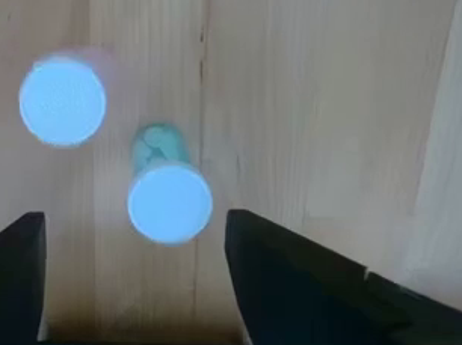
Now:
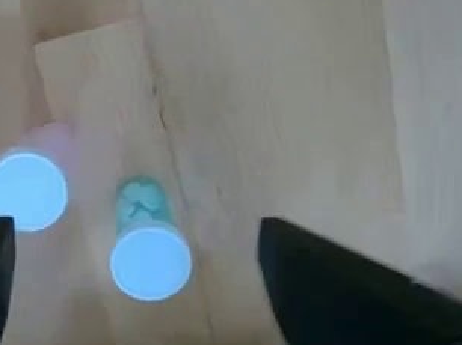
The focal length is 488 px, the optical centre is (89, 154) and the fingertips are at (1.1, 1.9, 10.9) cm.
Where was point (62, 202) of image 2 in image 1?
[97, 122]
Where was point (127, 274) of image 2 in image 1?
[141, 212]
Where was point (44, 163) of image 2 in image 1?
[89, 77]
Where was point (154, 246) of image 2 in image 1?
[178, 187]
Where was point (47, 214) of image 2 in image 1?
[79, 131]
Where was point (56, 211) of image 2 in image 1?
[90, 129]
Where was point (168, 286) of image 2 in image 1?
[182, 232]
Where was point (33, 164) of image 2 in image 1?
[78, 76]
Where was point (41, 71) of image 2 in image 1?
out of view
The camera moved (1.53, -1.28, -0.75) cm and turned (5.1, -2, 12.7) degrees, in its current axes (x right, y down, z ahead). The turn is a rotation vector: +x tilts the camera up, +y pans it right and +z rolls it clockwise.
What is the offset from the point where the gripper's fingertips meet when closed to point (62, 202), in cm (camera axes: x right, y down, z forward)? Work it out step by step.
In image 1: (97, 122)
Lens distortion: small
Corrected for the turn = (97, 122) rotated by (-5.1, 2, -12.7) degrees = (111, 162)
Parallax in x = 111 - 62 = 49 px
Pixels from centre = 111 - 89 = 22 px
Depth = (focal length * move right - pixels from centre * move ahead) / parallax = (488 * 1.53 - 22 * (-0.75)) / 49 = (746.64 - (-16.5)) / 49 = 763.14 / 49 = 15.6 cm
Right of the camera = (x - centre x) * depth / focal length = (62 - 89) * 15.6 / 488 = -0.9 cm
Down from the camera = (y - centre y) * depth / focal length = (202 - 154) * 15.6 / 488 = 1.5 cm
From the fingertips = (right, down, depth) - fingertips = (-0.9, 1.5, 15.6) - (1.1, 1.9, 10.9) = (-2.0, -0.4, 4.7) cm
Between the fingers? no
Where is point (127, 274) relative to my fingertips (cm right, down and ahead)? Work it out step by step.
In image 1: (141, 212)
Lens distortion: small
Corrected for the turn = (141, 212) rotated by (-5.1, 2, -12.7) degrees = (176, 242)
Parallax in x = 176 - 127 = 49 px
Pixels from centre = 176 - 89 = 87 px
Depth = (focal length * move right - pixels from centre * move ahead) / parallax = (488 * 1.53 - 87 * (-0.75)) / 49 = (746.64 - (-65.25)) / 49 = 811.89 / 49 = 16.6 cm
Right of the camera = (x - centre x) * depth / focal length = (127 - 89) * 16.6 / 488 = 1.3 cm
Down from the camera = (y - centre y) * depth / focal length = (274 - 154) * 16.6 / 488 = 4.1 cm
From the fingertips = (right, down, depth) - fingertips = (1.3, 4.1, 16.6) - (1.1, 1.9, 10.9) = (0.2, 2.2, 5.7) cm
Between the fingers? no
